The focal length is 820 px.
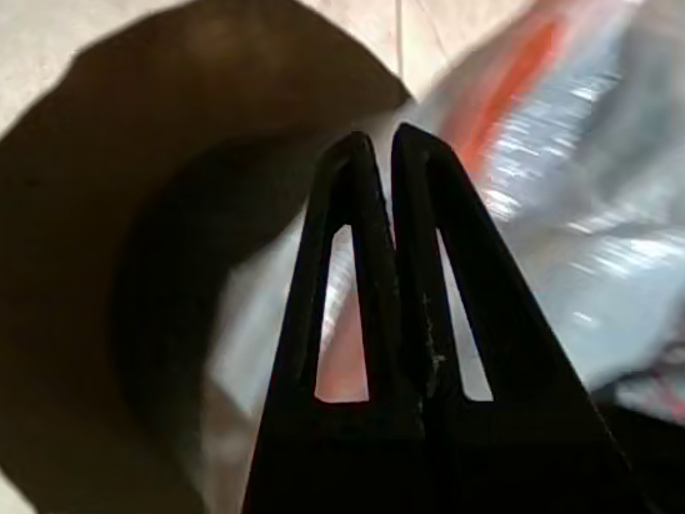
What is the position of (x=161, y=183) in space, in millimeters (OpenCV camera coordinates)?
(-100, -41, 440)

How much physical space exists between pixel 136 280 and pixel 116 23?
13.9 centimetres

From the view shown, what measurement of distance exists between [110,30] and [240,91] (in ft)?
0.265

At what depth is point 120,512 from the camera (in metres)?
0.448

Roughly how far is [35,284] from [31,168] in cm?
5.9

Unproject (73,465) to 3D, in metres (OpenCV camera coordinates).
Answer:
(-0.143, 0.110, 0.431)

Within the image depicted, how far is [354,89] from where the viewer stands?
49.8cm

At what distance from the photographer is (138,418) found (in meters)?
0.447

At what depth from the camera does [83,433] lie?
43.2cm

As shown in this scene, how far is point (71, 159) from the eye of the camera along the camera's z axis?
0.414 metres

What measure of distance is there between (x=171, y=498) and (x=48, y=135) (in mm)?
213

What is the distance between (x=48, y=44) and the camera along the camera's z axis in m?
0.402

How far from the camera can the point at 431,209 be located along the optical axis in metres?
0.101

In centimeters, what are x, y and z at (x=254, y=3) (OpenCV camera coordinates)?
(-5.1, -14.7, 45.8)

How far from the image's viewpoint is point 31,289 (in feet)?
1.346

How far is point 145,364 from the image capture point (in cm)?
44.4
